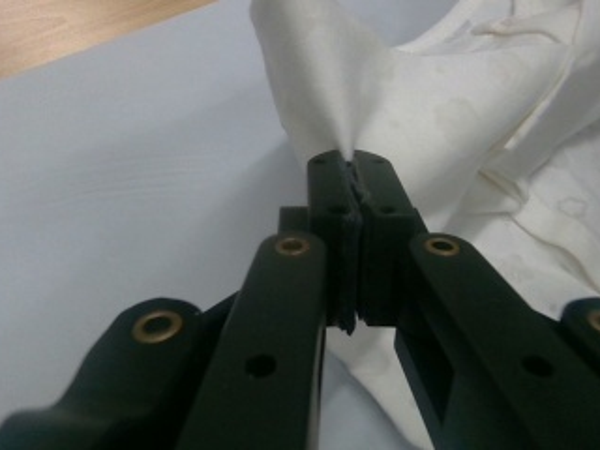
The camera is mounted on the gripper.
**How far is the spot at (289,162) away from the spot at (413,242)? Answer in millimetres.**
124mm

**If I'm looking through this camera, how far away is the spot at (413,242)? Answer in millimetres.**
81mm

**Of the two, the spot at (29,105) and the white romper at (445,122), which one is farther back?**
The spot at (29,105)

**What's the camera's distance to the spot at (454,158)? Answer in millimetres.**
146mm

